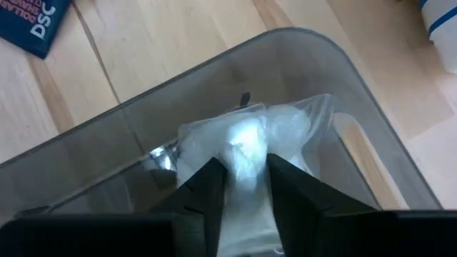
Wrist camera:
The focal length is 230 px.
Input: Which one, up or down in the camera frame, makes the tool point straight at the white crinkly packet at [245, 139]?
Output: Up.
